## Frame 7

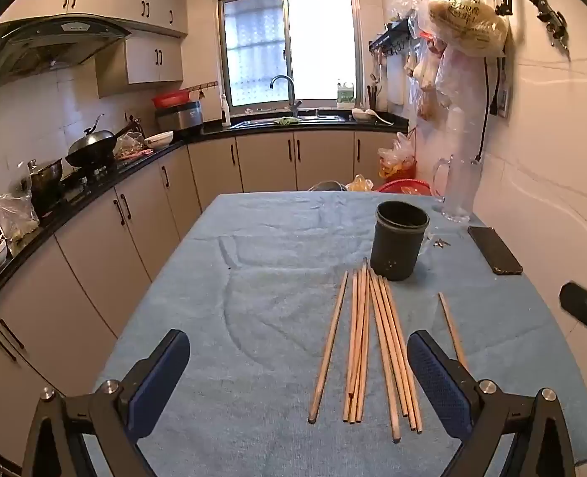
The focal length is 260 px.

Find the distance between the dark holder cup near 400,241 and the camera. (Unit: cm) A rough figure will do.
About 33 cm.
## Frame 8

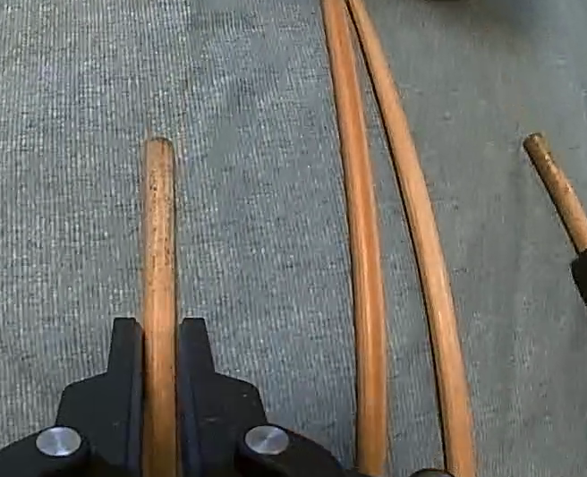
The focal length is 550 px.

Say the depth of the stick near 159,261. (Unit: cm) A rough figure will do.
Looks like 12 cm.
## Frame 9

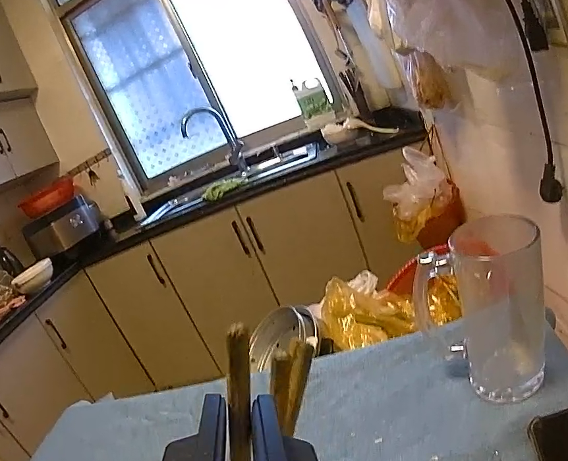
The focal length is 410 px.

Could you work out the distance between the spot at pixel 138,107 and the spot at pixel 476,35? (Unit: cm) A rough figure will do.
Straight line: 189 cm.
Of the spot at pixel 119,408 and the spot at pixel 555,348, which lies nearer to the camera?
the spot at pixel 555,348
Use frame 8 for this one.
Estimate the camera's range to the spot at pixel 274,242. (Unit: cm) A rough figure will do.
Roughly 14 cm.
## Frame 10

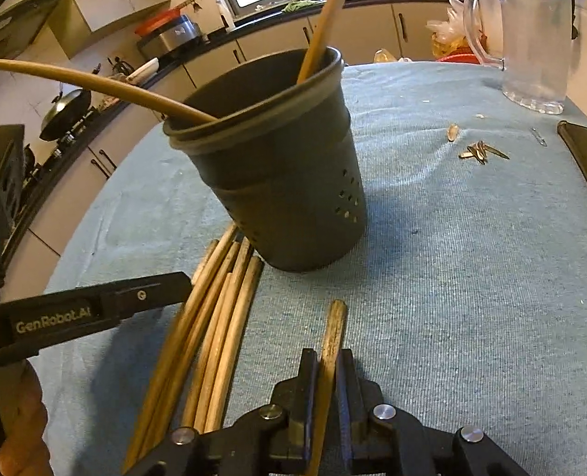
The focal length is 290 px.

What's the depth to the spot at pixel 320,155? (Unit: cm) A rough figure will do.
Close to 11 cm.
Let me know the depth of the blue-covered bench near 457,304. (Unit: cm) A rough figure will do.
Depth: 12 cm.
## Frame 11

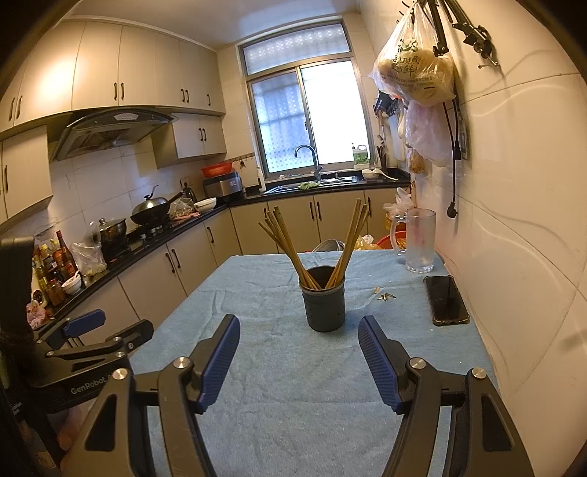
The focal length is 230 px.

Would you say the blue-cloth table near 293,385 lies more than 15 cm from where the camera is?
Yes
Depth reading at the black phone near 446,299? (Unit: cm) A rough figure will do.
Its depth is about 39 cm.
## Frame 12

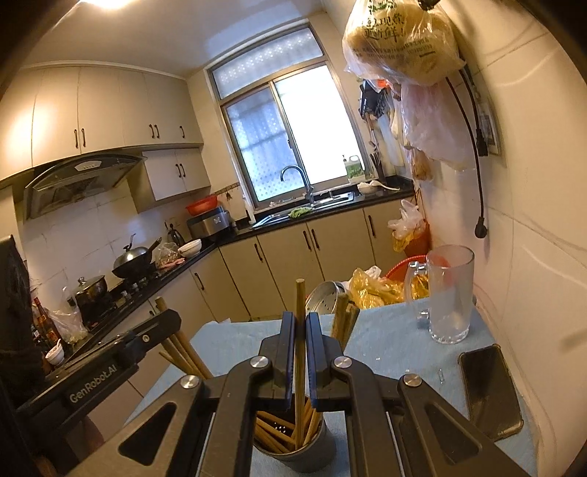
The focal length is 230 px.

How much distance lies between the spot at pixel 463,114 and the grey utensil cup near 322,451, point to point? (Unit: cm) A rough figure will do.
I'd say 64 cm.
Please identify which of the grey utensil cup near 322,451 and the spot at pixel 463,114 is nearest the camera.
The grey utensil cup near 322,451, it seems.
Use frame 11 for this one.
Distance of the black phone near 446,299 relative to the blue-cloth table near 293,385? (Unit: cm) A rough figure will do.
About 34 cm.
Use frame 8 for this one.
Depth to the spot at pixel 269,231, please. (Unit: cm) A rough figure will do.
I'd say 14 cm.
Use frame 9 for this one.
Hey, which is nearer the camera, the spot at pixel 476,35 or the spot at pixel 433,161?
The spot at pixel 476,35 is closest.
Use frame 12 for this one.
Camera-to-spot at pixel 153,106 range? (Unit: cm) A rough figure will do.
It's about 124 cm away.
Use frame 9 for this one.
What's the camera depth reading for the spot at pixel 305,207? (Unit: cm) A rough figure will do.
Approximately 138 cm.
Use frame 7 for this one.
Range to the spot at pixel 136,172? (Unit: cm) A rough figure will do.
Looks like 107 cm.
